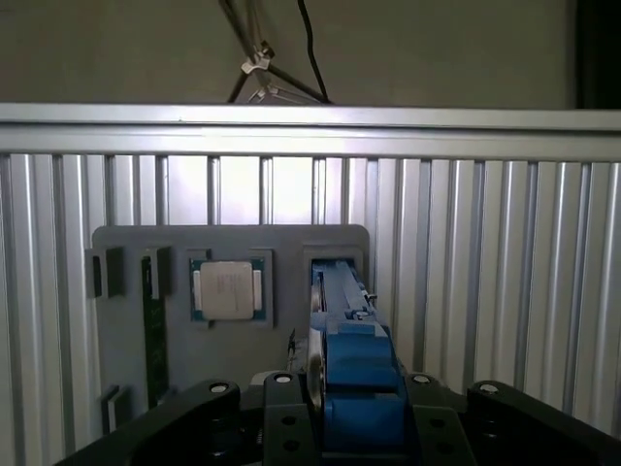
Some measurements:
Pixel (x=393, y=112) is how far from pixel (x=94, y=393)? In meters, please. Somewhere around 0.314 meters.
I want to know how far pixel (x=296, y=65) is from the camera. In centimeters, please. Its depth is about 103.1 centimeters.
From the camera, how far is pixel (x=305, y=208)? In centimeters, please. 28.6 centimeters.
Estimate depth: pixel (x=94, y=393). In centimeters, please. Estimated at 29.7 centimeters.
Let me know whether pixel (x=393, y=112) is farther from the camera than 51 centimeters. no
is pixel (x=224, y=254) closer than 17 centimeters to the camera no
